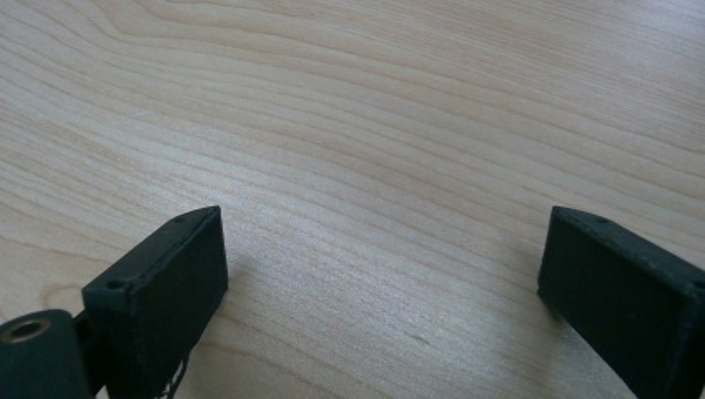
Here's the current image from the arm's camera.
Seen from the camera, the spot at pixel (275, 354) lies at a depth of 3.7 in.
The scene depth at the spot at pixel (328, 271) is 4.0 in.
Comparing the spot at pixel (582, 333) and the spot at pixel (627, 39), the more distant object is the spot at pixel (627, 39).
For the spot at pixel (664, 103) versus the spot at pixel (220, 371), closer to the camera is the spot at pixel (220, 371).
Along the camera's viewing axis, the spot at pixel (579, 30) is 5.8 in out.
Taking depth into account, the spot at pixel (275, 354) and the spot at pixel (582, 333) are 2.8 in apart.
Going straight from the spot at pixel (627, 39) to the spot at pixel (579, 30) covers 0.7 in.
